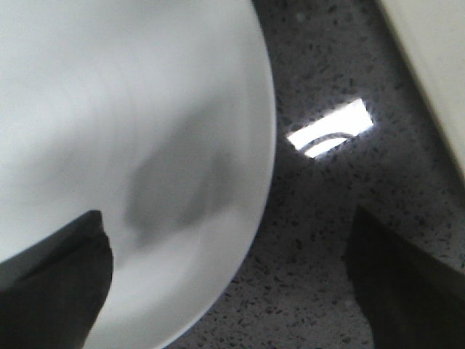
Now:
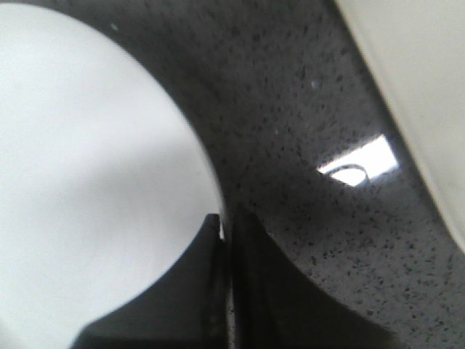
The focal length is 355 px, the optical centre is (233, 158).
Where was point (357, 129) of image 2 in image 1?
[355, 77]
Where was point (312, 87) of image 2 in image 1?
[297, 21]
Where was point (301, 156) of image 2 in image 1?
[282, 113]
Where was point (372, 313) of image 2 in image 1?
hidden
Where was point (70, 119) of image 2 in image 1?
out of view
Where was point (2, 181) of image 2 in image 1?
out of view
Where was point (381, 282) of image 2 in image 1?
hidden
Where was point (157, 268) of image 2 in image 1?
hidden
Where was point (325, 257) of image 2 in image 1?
[312, 240]
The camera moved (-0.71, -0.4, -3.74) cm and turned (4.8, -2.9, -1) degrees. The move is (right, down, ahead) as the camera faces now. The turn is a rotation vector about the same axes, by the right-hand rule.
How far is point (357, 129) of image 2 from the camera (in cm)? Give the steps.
Match in image 1: (355, 77)
Lens distortion: small
Corrected for the turn = (355, 77) rotated by (-4.8, 2.9, 1) degrees = (375, 109)
Parallax in y = 109 − 129 = -20 px
Pixels from centre = 109 − 158 = -49 px
Depth = (focal length × move down − pixels from centre × move ahead) ÷ parallax = (355 × (-0.4) − (-49) × (-3.74)) ÷ (-20) = (-142 − 183.26) ÷ (-20) = -325.26 ÷ (-20) = 16.3 cm
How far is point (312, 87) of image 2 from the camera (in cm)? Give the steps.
Match in image 1: (297, 21)
Lens distortion: small
Corrected for the turn = (297, 21) rotated by (-4.8, 2.9, 1) degrees = (316, 54)
Parallax in y = 54 − 87 = -33 px
Pixels from centre = 54 − 158 = -104 px
Depth = (focal length × move down − pixels from centre × move ahead) ÷ parallax = (355 × (-0.4) − (-104) × (-3.74)) ÷ (-33) = (-142 − 388.96) ÷ (-33) = -530.96 ÷ (-33) = 16.1 cm
